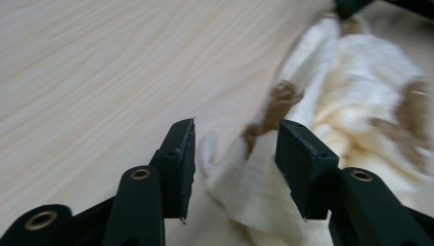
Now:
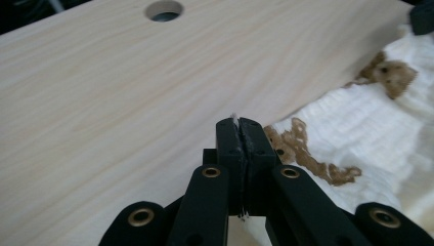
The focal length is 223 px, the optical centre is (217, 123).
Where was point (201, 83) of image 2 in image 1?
[89, 44]
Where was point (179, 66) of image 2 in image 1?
[66, 30]
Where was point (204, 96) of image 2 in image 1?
[92, 55]
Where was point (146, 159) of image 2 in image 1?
[26, 120]
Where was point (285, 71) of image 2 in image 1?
[176, 25]
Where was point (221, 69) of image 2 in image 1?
[112, 29]
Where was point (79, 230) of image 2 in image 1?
out of view
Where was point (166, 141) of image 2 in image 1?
[49, 101]
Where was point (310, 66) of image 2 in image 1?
[201, 19]
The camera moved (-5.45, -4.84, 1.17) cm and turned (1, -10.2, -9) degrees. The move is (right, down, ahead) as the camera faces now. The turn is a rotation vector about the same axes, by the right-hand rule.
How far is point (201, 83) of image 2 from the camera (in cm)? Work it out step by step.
Match in image 1: (89, 44)
Lens distortion: small
With the camera's turn undone = (89, 44) rotated by (-1, 10.2, 9) degrees = (150, 40)
Disparity in x = 150 - 201 = -51 px
Pixels from centre = 150 - 217 = -67 px
Depth = (focal length * move right - pixels from centre * move ahead) / disparity = (223 * (-5.45) - (-67) * 1.17) / (-51) = (-1215.35 - (-78.39)) / (-51) = -1136.96 / (-51) = 22.3 cm
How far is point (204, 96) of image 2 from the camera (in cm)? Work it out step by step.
Match in image 1: (92, 55)
Lens distortion: small
With the camera's turn undone = (92, 55) rotated by (-1, 10.2, 9) degrees = (151, 50)
Disparity in x = 151 - 204 = -53 px
Pixels from centre = 151 - 217 = -66 px
Depth = (focal length * move right - pixels from centre * move ahead) / disparity = (223 * (-5.45) - (-66) * 1.17) / (-53) = (-1215.35 - (-77.22)) / (-53) = -1138.13 / (-53) = 21.5 cm
